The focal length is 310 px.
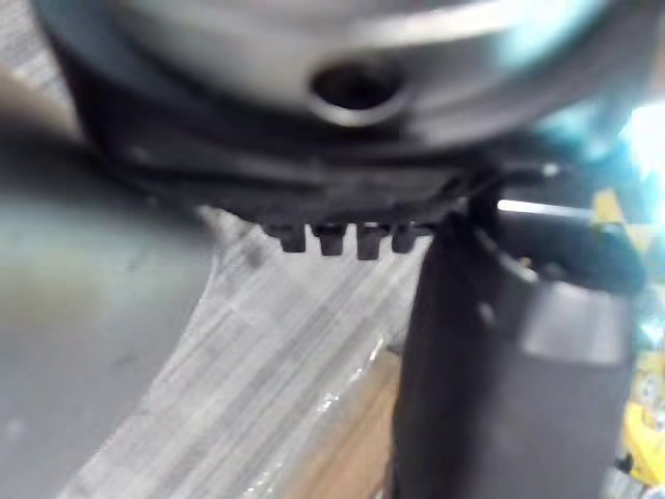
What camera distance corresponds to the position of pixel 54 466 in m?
0.079

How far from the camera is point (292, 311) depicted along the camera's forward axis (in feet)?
2.260

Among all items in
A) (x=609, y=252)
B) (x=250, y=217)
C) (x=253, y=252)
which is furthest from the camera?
(x=253, y=252)

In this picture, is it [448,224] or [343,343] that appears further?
[343,343]

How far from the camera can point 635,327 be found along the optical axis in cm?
4.2

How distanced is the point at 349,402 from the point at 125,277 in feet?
2.253

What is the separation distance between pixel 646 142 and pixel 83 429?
0.523ft

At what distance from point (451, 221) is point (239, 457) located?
82.1 centimetres

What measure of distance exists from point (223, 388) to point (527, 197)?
0.725 metres

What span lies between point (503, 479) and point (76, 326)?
0.286ft

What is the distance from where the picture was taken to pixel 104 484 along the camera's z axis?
1.966 ft

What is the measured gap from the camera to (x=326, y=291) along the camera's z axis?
2.339 ft

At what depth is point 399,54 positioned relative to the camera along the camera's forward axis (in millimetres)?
39

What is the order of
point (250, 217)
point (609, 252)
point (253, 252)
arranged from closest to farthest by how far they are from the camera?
point (609, 252) → point (250, 217) → point (253, 252)

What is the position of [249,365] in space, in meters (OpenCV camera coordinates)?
(-0.209, 0.214, 0.672)

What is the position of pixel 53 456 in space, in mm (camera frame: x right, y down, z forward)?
(-74, 48, 76)

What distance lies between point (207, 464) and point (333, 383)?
0.316 metres

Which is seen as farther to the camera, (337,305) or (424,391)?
(337,305)

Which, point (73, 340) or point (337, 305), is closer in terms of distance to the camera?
point (73, 340)

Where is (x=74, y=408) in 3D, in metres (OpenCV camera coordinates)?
(-0.068, 0.035, 0.076)

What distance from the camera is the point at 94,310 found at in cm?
6.7

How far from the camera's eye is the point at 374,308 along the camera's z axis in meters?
0.774

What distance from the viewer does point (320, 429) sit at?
69.4 centimetres
